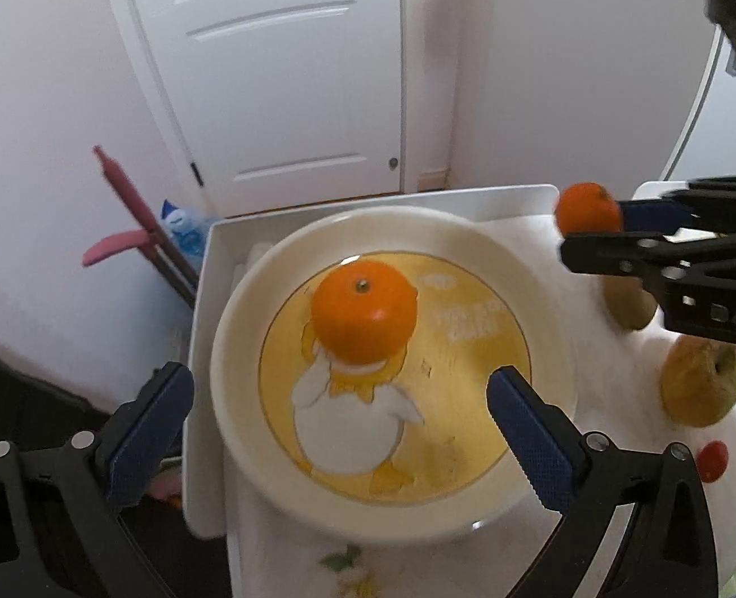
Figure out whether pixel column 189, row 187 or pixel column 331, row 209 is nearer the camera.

Pixel column 331, row 209 is the nearer one.

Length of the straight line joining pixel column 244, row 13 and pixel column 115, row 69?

About 38.5 centimeters apart.

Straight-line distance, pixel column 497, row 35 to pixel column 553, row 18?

Straight line: 24.2 centimeters.

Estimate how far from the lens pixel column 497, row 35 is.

Close to 62.5 centimeters.

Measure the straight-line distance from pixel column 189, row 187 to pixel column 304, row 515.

approx 124.3 centimeters

